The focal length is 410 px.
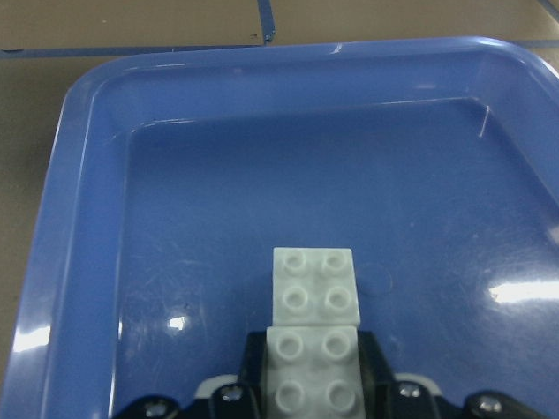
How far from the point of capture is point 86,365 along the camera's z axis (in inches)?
6.00

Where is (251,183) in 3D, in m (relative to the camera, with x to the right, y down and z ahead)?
(-0.015, -0.014, 0.215)

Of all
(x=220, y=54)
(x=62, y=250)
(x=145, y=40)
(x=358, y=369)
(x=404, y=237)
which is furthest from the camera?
(x=145, y=40)

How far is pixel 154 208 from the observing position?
0.667 feet

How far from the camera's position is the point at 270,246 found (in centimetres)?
19.3

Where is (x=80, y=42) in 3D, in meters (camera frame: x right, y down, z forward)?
(-0.139, -0.117, 0.286)

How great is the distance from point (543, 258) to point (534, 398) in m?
0.067

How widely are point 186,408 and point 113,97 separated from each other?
17.1 cm

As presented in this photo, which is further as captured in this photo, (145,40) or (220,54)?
(145,40)

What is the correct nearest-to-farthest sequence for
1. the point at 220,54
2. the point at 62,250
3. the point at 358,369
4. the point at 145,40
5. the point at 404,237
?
the point at 358,369
the point at 62,250
the point at 404,237
the point at 220,54
the point at 145,40

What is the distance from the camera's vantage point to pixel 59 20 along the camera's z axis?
0.303 m

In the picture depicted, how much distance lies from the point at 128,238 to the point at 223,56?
0.113m

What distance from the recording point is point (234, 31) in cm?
30.2

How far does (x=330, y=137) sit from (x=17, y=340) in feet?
0.581

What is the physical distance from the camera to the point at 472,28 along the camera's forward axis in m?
0.317

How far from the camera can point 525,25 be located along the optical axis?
32.4 cm

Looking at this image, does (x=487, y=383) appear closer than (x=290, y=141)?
Yes

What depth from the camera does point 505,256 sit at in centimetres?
19.3

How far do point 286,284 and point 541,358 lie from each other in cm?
10.9

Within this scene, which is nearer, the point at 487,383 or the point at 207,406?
the point at 207,406

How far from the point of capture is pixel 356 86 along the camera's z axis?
248 millimetres

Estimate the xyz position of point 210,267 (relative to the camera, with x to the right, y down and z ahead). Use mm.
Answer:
(-31, 26, 185)

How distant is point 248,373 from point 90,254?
0.093 metres
